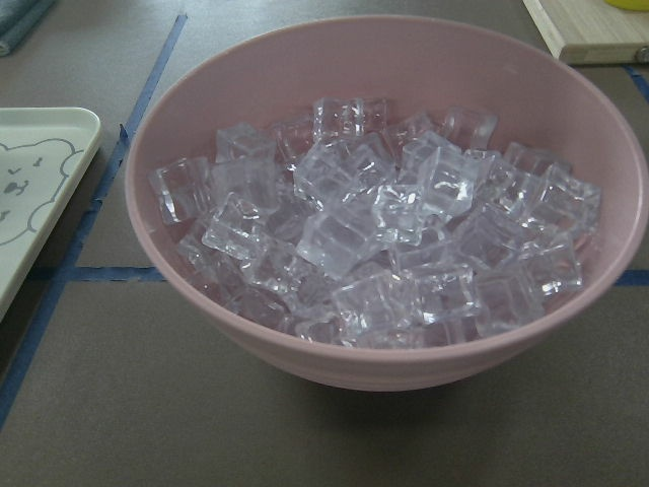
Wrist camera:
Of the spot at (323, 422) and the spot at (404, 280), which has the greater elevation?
the spot at (404, 280)
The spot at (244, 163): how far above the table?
~79 millimetres
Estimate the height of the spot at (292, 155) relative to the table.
~53 millimetres
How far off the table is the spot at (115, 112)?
~0 millimetres
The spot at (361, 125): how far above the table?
~56 millimetres
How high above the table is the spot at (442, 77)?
~73 millimetres
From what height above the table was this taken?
~216 millimetres
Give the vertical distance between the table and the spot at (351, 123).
~58 millimetres
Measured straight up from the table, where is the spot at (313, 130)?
~55 millimetres
